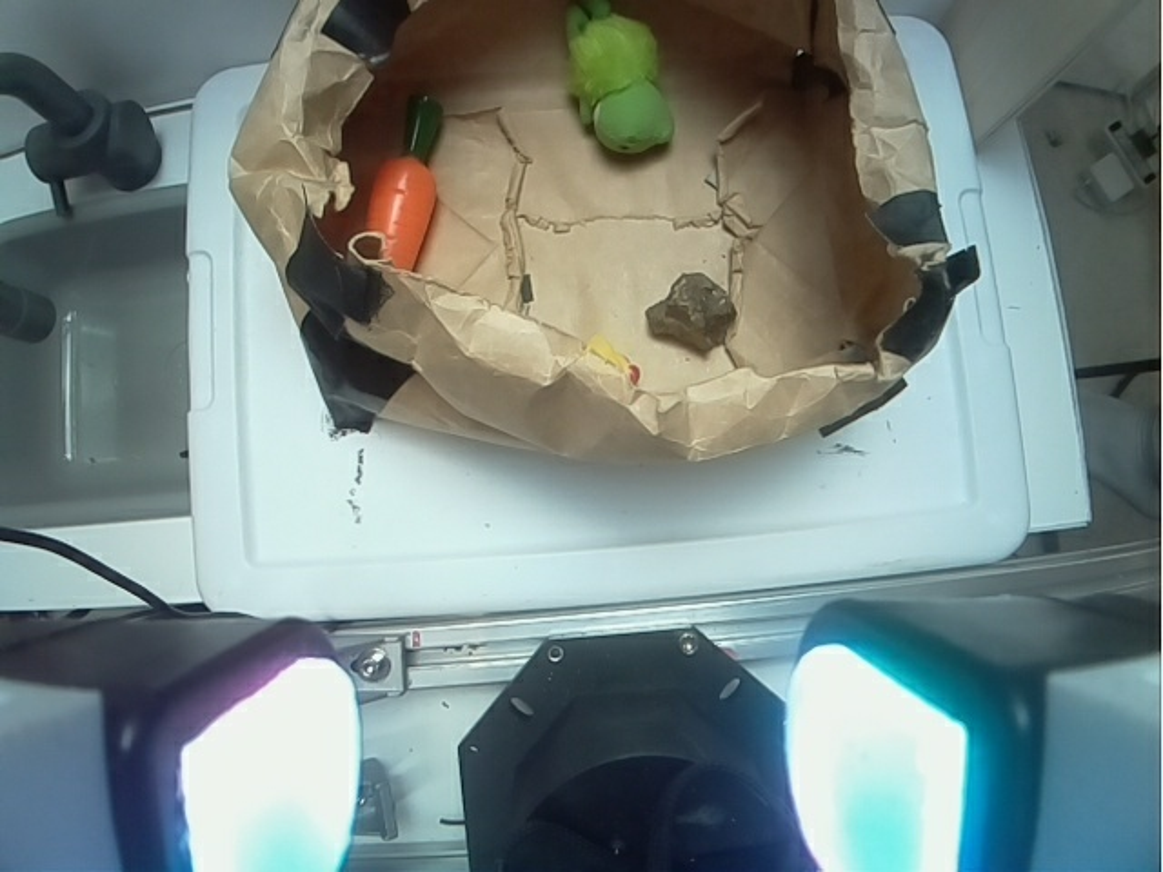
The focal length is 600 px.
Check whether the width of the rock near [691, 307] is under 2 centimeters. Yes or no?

no

